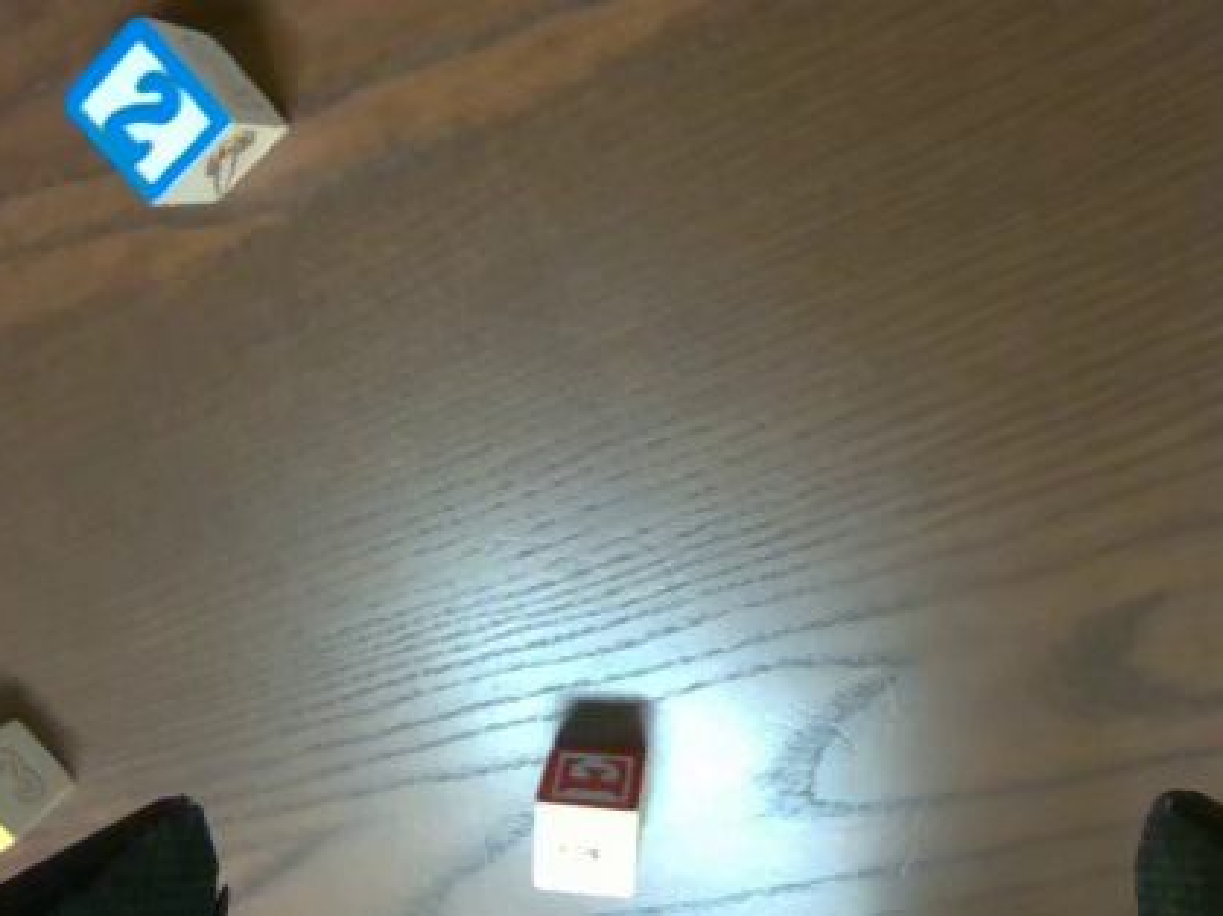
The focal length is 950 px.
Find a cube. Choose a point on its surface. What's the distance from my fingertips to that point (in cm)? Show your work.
Where the fingertips would meet: pixel (660, 868), depth ≈ 9.5 cm
Cube: pixel (591, 797), depth ≈ 27.1 cm
Ahead = object depth − fingertip depth = 27.1 − 9.5 = 17.6 cm
Right of the fingertips ≈ -2.0 cm
Down from the fingertips ≈ 4.4 cm
Total distance = √(ahead² + right² + down²) = √(17.6² + (-2.0)² + 4.4²) = 18.3 cm
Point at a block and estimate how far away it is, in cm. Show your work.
Location: (167, 106)
Edge pixels: (116, 169), (230, 55)
Size in pixels = √((230 − 116)² + (169 − 55)²) = 161 px
Real size ≈ 3.9 cm
Distance from the camera = focal length × real size / size in pixels = 950 × 3.9 / 161 = 23.0 cm
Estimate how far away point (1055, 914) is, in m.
0.305
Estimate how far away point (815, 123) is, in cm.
23.1
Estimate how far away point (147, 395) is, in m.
0.266
